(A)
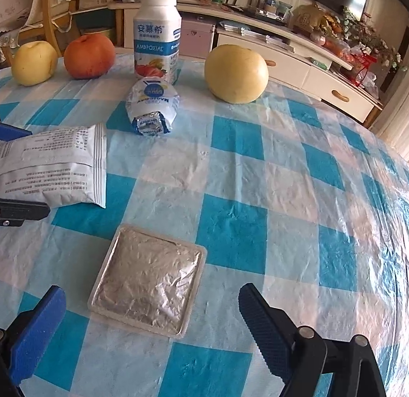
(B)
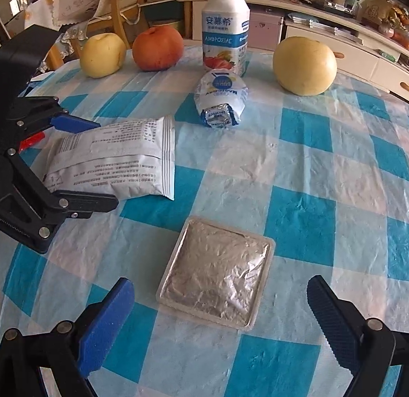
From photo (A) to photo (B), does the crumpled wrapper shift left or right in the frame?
right
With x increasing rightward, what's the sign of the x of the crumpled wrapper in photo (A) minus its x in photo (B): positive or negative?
negative
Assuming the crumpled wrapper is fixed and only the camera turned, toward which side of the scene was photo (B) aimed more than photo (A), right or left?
left
